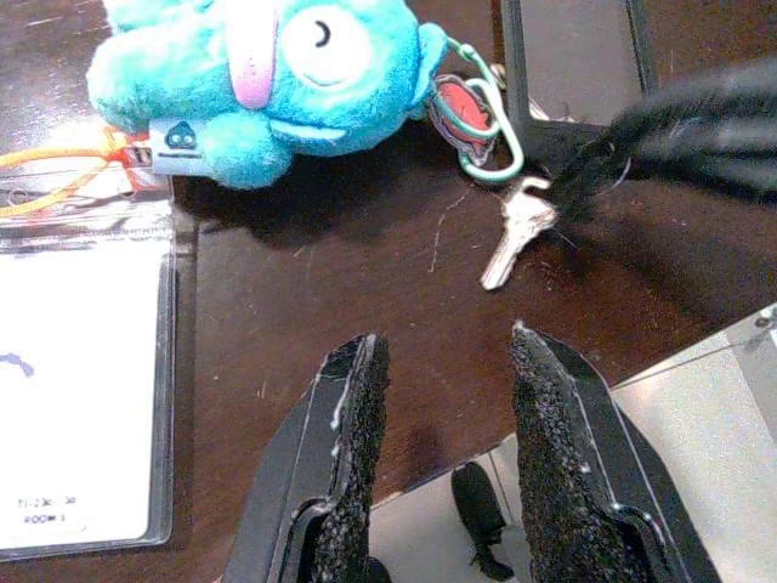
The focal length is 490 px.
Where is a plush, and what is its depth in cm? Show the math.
Position in the image: (261, 74)
Edges: (90, 94), (430, 94)
Span in pixels = 430 − 90 = 340 px
True span ≈ 9.3 cm
Distance = focal length × true span / span in pixels = 490 × 9.3 / 340 = 13.4 cm
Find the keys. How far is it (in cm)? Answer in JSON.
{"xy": [515, 230], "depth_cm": 17.3}
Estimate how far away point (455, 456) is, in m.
0.154
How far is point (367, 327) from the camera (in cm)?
15.9
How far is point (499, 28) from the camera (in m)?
0.194
